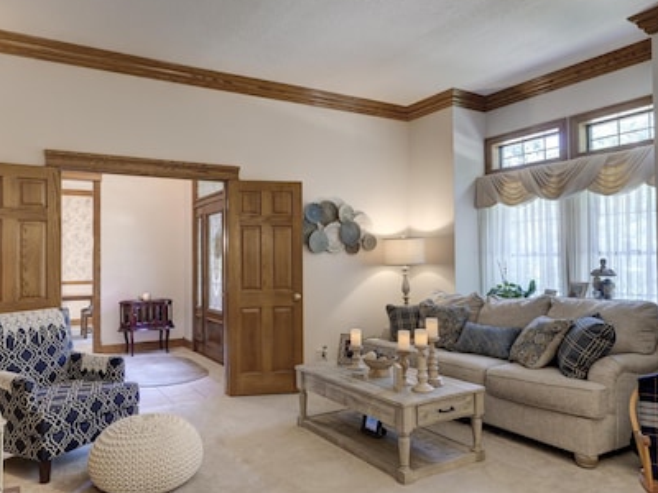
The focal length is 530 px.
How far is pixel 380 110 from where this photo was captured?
6.03 m

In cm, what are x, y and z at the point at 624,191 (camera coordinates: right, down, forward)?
(242, -45, 445)

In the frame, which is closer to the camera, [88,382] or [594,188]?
[88,382]

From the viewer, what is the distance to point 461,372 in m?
4.22

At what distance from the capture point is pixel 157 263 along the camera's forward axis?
795 centimetres

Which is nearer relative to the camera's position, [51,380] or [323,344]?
[51,380]

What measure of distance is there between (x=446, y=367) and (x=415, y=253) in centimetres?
157

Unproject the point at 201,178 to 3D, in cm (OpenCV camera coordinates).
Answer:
(-121, -64, 501)

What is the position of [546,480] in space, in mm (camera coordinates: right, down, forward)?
(1273, 1373, 3162)

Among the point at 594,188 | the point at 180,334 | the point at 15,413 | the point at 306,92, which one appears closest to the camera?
the point at 15,413

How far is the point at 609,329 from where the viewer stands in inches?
143

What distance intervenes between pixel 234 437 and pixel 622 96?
4231 millimetres

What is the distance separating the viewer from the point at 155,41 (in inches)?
170

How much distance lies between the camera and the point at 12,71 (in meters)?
4.13

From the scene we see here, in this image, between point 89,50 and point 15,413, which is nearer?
point 15,413

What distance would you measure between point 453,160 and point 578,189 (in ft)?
4.36

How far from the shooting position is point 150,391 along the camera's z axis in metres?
5.23

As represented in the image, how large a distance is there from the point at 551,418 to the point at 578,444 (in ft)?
0.72

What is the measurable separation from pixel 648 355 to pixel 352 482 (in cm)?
223

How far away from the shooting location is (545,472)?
10.8ft

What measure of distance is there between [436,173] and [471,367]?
2.45 metres

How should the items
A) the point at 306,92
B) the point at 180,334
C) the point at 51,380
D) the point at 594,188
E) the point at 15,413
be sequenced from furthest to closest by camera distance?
the point at 180,334 > the point at 306,92 > the point at 594,188 > the point at 51,380 > the point at 15,413

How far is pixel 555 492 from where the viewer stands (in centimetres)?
300
